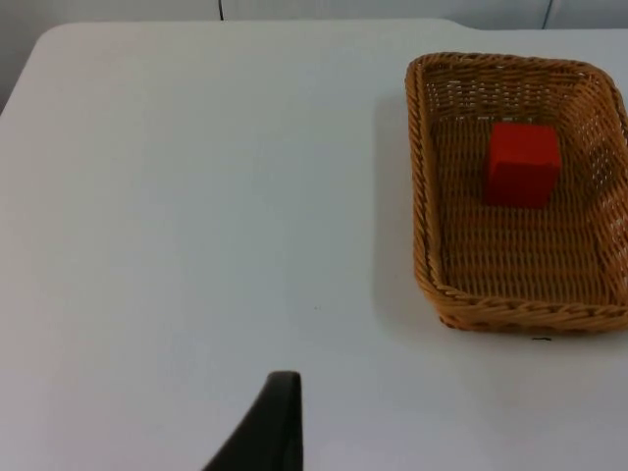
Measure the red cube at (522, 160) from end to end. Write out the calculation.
Real size ≈ 6.7 cm
Opposite edges: (519, 206), (526, 125)
Size in the image = √((526 − 519)² + (206 − 125)²) = 81 px
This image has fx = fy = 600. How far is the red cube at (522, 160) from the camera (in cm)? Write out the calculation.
Depth = focal length × real size / size in the image = 600 × 6.7 / 81 = 49.6 cm
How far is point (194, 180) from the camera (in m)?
0.562
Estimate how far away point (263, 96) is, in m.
0.645
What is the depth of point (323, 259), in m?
0.501
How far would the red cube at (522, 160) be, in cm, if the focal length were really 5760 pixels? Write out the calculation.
Depth = focal length × real size / size in the image = 5760 × 6.7 / 81 = 476.4 cm
